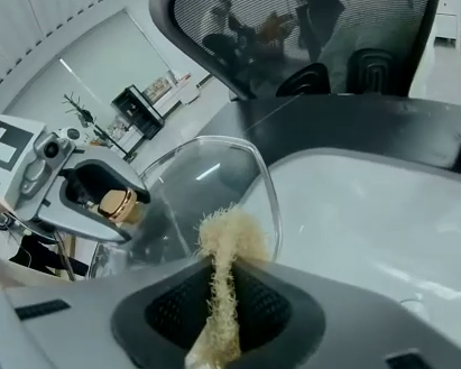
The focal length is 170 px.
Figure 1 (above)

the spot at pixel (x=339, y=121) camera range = 16.1 centimeters
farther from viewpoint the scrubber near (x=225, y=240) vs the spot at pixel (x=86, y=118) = the spot at pixel (x=86, y=118)
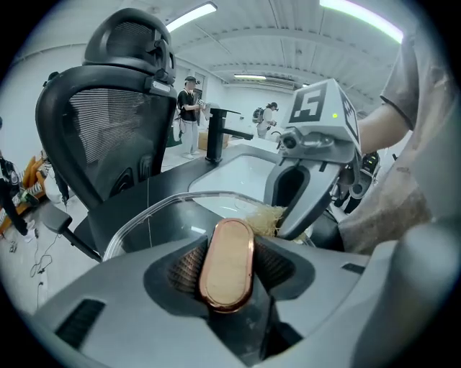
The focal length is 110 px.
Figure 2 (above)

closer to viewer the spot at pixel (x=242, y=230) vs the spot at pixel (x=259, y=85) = the spot at pixel (x=242, y=230)
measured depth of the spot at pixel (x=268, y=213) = 10.9 centimeters
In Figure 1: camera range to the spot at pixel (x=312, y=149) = 16.3 centimeters
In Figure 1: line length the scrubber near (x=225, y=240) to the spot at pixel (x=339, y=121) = 17.1 centimeters
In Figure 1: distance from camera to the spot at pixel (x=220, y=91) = 284.5 centimeters
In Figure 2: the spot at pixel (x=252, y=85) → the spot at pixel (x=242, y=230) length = 523.0 centimeters
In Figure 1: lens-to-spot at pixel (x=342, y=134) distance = 15.2 centimeters
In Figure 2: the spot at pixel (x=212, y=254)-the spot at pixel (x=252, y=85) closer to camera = the spot at pixel (x=212, y=254)
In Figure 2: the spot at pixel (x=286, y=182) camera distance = 14.3 centimeters
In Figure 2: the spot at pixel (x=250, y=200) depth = 22.6 centimeters
